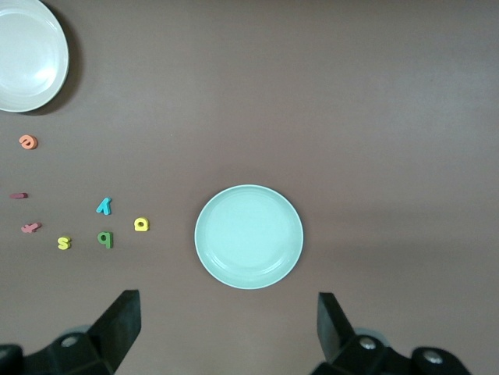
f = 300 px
distance camera the blue plate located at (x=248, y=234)
About 57.2 centimeters
What lateral correction lines the TCP up with the blue plate?
0.9 centimeters to the right
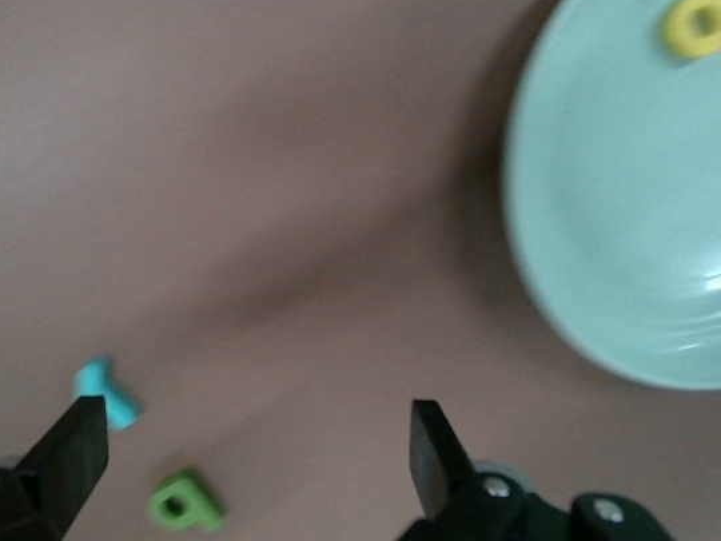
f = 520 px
distance camera the blue plate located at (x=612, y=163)
About 21.1 centimeters
What lateral correction lines the TCP up with the blue plate?
14.1 centimeters to the right
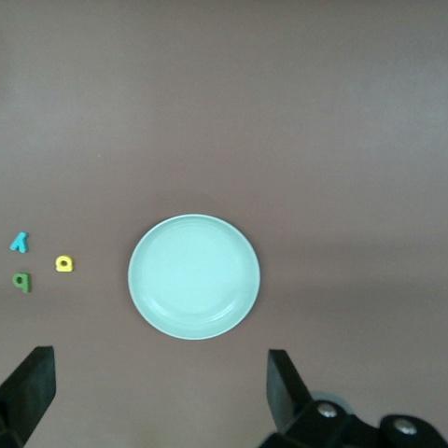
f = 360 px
distance camera the blue plate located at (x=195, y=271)
About 56.8 centimeters
What lateral correction lines the TCP up with the blue plate?
2.6 centimeters to the right
